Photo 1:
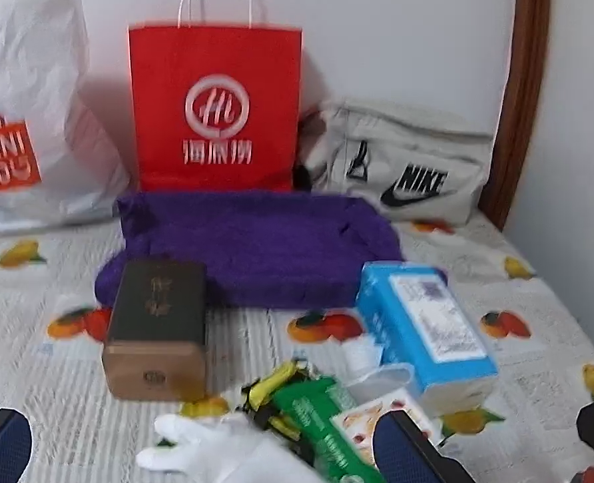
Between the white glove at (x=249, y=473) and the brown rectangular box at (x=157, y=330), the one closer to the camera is the white glove.
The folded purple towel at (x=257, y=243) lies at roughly 52.7 centimetres from the camera.
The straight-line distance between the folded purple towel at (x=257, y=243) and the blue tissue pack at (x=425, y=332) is 25.6 centimetres.
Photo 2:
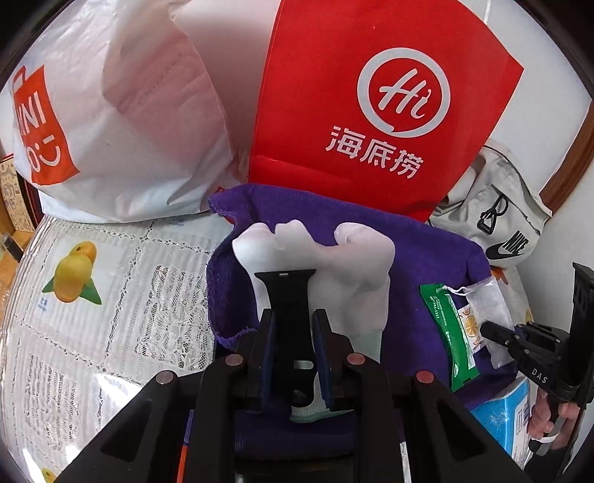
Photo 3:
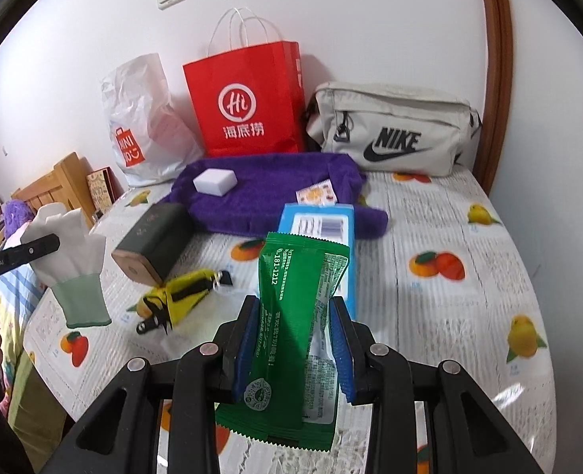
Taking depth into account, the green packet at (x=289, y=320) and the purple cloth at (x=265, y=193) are 35.8 centimetres apart.
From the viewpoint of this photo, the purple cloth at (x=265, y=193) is 44.3 centimetres away.
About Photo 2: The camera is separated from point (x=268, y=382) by 7.6 centimetres.
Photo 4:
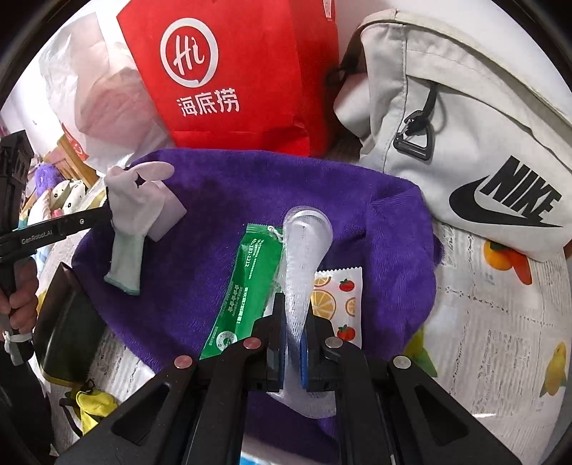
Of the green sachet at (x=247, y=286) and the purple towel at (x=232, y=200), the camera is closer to the green sachet.
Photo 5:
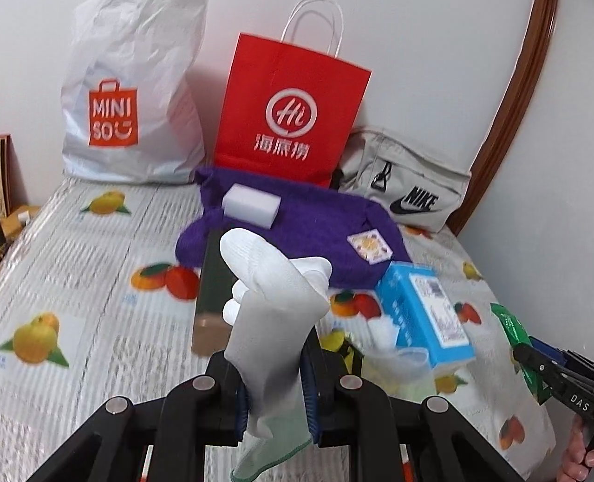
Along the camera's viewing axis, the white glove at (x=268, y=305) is 9.4 centimetres out.
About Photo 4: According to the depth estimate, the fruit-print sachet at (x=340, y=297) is 14.2 centimetres from the camera.
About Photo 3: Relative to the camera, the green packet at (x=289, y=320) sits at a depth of 10.8 centimetres.
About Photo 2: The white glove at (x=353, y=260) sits 12.0 centimetres from the camera.
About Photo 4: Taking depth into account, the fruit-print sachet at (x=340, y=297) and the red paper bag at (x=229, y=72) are 21.0 centimetres apart.
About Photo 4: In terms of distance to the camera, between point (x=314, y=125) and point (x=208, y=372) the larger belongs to point (x=314, y=125).
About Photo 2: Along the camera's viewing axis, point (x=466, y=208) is 24.7 centimetres out.
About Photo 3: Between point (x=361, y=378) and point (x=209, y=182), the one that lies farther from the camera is point (x=209, y=182).
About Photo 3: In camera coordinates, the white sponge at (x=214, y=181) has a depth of 43.3 centimetres.
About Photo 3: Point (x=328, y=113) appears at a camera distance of 44.6 centimetres.
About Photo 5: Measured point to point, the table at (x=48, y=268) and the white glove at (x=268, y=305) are 32.1 centimetres apart.
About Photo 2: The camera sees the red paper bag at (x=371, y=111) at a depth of 15.0 centimetres.
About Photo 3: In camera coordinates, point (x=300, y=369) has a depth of 9.6 centimetres.
